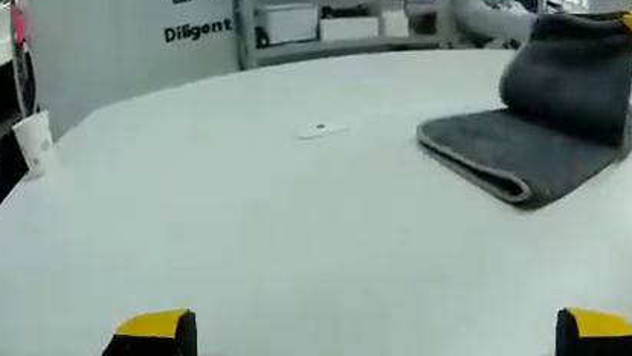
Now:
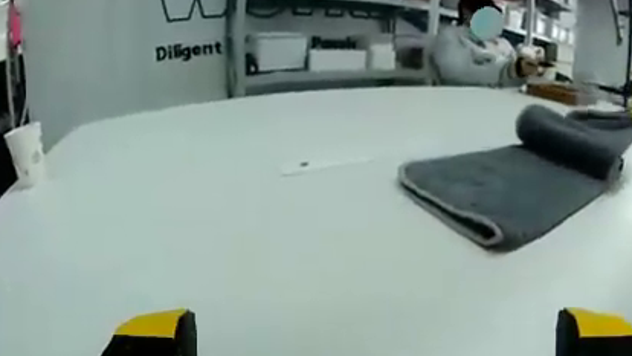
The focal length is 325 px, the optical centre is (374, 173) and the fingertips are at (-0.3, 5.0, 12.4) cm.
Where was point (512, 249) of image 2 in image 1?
[539, 206]
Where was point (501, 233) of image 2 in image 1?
[528, 189]
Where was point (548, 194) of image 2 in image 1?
[575, 149]
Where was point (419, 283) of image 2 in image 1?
[442, 243]
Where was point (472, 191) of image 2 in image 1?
[496, 147]
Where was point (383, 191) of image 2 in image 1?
[402, 150]
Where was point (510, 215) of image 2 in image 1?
[537, 171]
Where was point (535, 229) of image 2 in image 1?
[563, 186]
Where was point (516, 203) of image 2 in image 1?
[543, 159]
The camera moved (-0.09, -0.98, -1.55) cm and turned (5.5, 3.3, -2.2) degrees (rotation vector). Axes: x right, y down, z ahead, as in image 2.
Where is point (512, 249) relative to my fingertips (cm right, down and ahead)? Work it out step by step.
Same point in image 1: (539, 206)
Lens distortion: too large to triangulate
Estimated depth ≈ 23.7 cm
Right of the camera ≈ 10.9 cm
Down from the camera ≈ 6.0 cm
From the fingertips = (right, down, depth) - fingertips = (10.9, 6.0, 23.7) - (-0.3, 5.0, 12.4) = (11.2, 1.0, 11.3) cm
Between the fingers? no
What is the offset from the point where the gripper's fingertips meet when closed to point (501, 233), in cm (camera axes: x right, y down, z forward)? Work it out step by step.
Same point in image 1: (528, 189)
Lens distortion: too large to triangulate
Estimated depth ≈ 23.2 cm
Right of the camera ≈ 9.7 cm
Down from the camera ≈ 4.5 cm
From the fingertips = (right, down, depth) - fingertips = (9.7, 4.5, 23.2) - (-0.3, 5.0, 12.4) = (10.0, -0.5, 10.8) cm
Between the fingers? no
